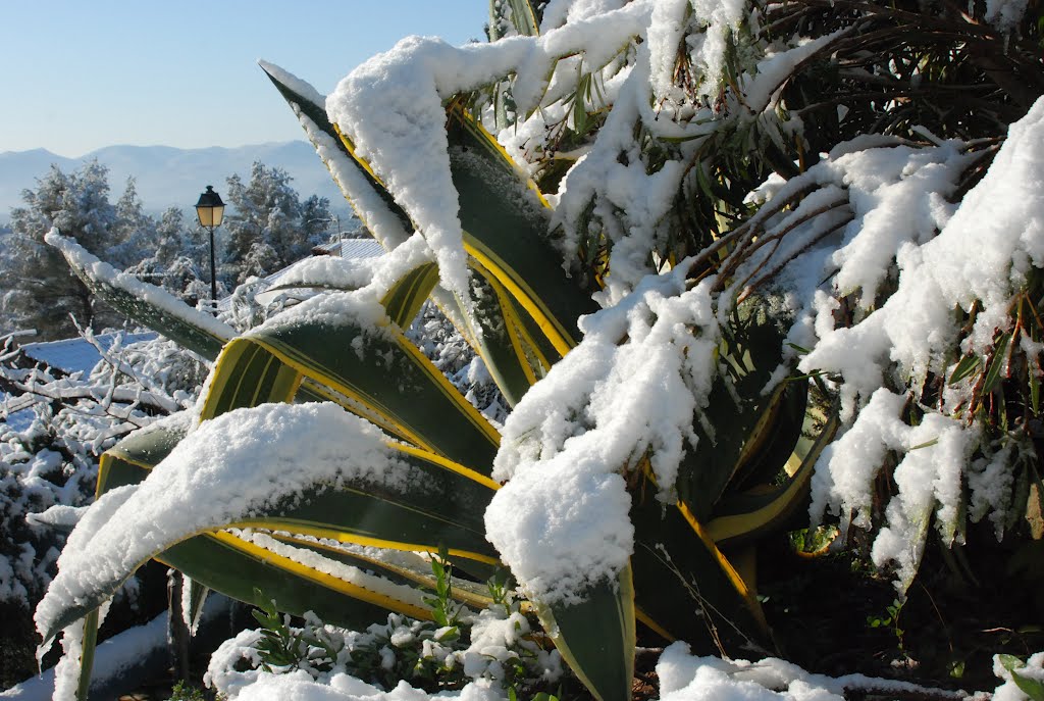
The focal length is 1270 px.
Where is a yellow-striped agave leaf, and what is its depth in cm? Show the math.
Pixel: (283, 561)
Opposite edges: (101, 483), (480, 605)
Size in pixels = √((480 − 101)² + (605 − 483)²) = 398 px
Actual size ≈ 68.1 cm
Depth = focal length × actual size ÷ size in pixels = 1270 × 68.1 ÷ 398 = 217.3 cm
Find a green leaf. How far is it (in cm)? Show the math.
Pixel: (487, 318)
Opposite edges: (262, 64), (547, 362)
Size in pixels = √((547 − 262)² + (362 − 64)²) = 412 px
Actual size ≈ 76.7 cm
Depth = focal length × actual size ÷ size in pixels = 1270 × 76.7 ÷ 412 = 236.4 cm
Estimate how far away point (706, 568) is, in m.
2.016
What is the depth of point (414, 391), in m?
2.259
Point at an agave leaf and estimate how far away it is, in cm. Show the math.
Pixel: (316, 512)
Opposite edges: (59, 574), (488, 499)
Size in pixels = √((488 − 59)² + (574 − 499)²) = 436 px
Actual size ≈ 70.3 cm
Depth = focal length × actual size ÷ size in pixels = 1270 × 70.3 ÷ 436 = 204.8 cm
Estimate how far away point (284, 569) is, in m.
2.141
